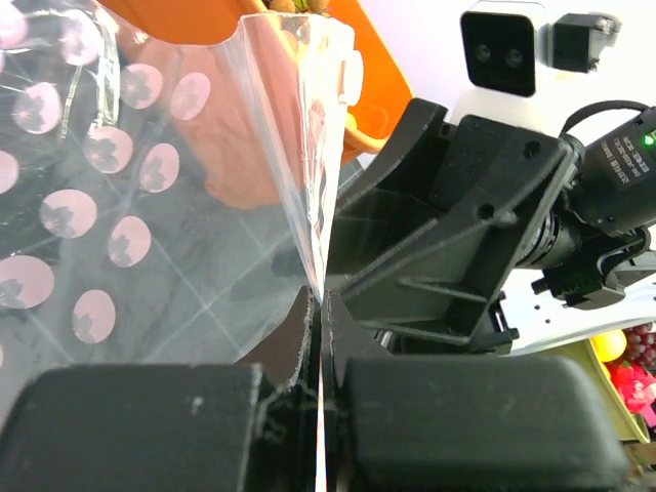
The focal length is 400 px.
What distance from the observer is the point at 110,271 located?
1.100 feet

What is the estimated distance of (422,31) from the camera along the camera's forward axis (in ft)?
2.095

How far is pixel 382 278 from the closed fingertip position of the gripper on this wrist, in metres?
0.030

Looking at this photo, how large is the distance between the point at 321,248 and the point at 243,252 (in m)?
0.280

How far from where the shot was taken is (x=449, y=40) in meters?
0.631

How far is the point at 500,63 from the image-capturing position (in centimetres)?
19.8

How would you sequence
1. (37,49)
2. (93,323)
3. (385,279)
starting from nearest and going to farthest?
(385,279), (93,323), (37,49)

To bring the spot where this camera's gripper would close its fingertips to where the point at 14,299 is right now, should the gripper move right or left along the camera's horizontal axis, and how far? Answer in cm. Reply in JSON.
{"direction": "left", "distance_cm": 21.2}

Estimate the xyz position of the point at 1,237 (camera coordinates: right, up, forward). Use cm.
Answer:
(-23.2, 0.8, 28.1)

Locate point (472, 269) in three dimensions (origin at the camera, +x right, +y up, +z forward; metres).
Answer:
(0.066, -0.010, 0.186)

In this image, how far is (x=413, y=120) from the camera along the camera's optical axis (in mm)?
216

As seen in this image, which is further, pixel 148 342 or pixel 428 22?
pixel 428 22

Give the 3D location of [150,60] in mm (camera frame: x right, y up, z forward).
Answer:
(-168, 176, 376)

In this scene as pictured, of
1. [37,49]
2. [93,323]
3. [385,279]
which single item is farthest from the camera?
[37,49]

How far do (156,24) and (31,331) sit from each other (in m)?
0.269

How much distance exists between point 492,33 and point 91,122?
0.345 metres

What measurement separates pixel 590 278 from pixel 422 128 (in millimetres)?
168

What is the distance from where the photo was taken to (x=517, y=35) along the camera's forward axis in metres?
0.182

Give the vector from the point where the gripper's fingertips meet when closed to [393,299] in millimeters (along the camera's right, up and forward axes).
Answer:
(31, -4, 23)

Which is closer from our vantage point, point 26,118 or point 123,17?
point 26,118

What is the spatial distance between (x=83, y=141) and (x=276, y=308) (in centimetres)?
23.5

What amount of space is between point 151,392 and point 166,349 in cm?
30.8

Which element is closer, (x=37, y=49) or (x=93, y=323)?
(x=93, y=323)

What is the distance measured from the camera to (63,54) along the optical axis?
35.2cm

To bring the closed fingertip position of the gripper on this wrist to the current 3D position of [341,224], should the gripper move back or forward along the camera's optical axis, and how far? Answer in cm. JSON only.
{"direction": "forward", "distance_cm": 5.5}

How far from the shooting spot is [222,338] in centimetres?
35.1

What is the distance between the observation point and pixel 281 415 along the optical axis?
48 millimetres
